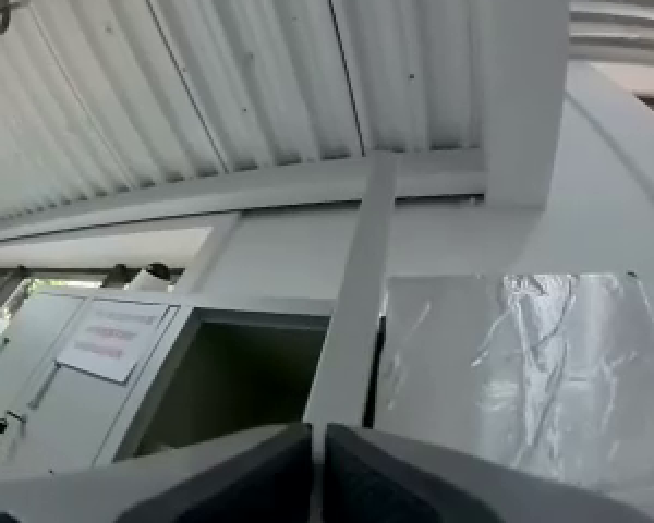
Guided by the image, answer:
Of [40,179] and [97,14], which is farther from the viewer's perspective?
[40,179]

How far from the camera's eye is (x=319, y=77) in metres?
1.230

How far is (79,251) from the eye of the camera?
2.034m

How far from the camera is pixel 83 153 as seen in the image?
175.1 cm

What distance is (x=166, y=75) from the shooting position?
1.313 meters

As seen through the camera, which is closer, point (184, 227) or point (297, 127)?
point (297, 127)

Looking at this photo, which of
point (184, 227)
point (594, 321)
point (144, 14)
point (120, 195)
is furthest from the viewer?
point (120, 195)

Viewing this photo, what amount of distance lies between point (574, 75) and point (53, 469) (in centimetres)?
330.3

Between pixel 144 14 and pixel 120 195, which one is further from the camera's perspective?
pixel 120 195

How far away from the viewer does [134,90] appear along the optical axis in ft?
4.562

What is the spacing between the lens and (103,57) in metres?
1.271

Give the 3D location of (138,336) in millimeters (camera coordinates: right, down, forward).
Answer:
(-315, 126, 497)

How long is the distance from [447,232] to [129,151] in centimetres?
174.7

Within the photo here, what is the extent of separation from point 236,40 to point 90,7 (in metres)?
0.758

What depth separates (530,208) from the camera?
112.8 cm

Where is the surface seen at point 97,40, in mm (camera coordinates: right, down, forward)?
(-1090, -1066, 1205)

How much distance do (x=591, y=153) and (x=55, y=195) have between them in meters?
3.482

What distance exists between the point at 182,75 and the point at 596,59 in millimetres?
3223

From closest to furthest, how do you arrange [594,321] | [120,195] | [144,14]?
[594,321]
[144,14]
[120,195]

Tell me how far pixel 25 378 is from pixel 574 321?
96.2 cm

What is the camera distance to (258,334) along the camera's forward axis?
507 millimetres

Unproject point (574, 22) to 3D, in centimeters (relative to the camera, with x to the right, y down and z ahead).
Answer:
(204.4, -196.6, 199.9)

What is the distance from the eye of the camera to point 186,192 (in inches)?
64.75
